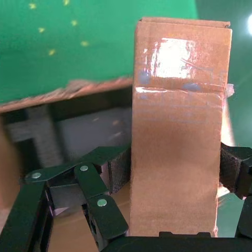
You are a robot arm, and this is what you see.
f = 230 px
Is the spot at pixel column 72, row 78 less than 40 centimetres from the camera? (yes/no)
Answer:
No
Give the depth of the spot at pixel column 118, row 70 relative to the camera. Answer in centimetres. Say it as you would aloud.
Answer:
Fifty-seven centimetres
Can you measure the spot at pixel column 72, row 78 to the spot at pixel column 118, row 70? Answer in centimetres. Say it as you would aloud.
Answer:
Eleven centimetres
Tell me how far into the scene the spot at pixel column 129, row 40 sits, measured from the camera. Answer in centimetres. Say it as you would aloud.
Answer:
Fifty-seven centimetres
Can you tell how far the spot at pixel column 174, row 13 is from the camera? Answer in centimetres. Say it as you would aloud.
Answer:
Fifty-seven centimetres
